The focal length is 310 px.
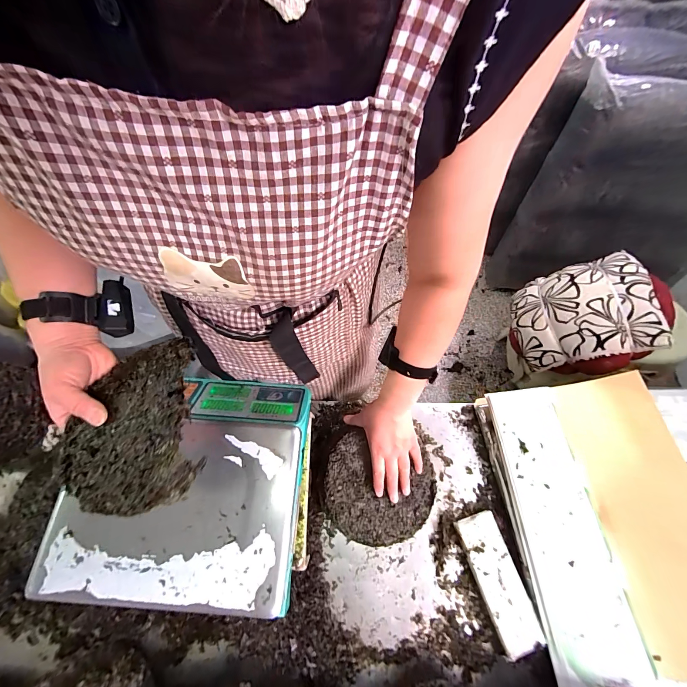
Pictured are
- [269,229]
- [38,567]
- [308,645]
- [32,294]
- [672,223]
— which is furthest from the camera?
[672,223]

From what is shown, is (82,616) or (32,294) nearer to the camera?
(32,294)

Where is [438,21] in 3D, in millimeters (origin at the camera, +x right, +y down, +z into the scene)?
(43, -146, 138)

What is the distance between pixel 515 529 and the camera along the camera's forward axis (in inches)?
21.96

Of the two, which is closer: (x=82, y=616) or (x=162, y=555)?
(x=162, y=555)

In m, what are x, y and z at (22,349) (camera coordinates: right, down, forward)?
(-1.236, 0.023, 1.182)

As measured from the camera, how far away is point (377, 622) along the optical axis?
53.0cm

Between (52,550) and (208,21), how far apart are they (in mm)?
590

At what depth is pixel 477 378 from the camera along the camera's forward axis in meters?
1.319

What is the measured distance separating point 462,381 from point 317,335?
106.6 cm

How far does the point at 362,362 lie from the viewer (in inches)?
23.98

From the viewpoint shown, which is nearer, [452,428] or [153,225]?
[153,225]

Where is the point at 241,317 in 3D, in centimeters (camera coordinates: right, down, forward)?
(-12.3, -3.1, 37.0)

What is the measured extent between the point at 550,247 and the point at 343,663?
1377 mm

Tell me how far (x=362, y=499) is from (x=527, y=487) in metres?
0.303

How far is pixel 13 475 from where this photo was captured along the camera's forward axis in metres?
0.611

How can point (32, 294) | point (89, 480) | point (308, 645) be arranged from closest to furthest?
point (89, 480) → point (32, 294) → point (308, 645)

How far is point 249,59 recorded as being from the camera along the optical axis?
5.74 inches

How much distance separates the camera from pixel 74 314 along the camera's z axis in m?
0.366

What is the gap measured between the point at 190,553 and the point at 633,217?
60.03 inches

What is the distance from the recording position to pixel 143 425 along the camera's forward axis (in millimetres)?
333

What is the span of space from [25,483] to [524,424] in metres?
0.941

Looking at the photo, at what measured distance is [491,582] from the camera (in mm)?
529
